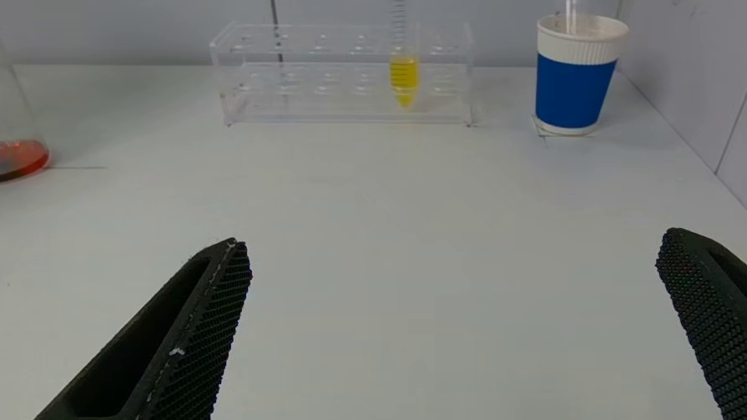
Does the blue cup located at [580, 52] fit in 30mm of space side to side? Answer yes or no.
No.

